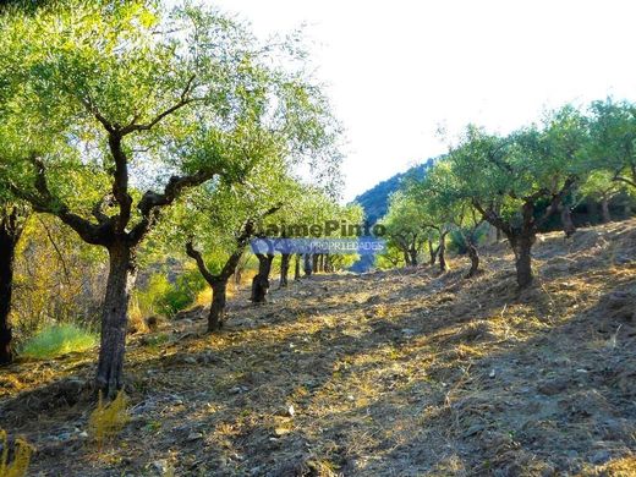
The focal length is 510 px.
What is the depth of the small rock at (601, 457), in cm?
485.9
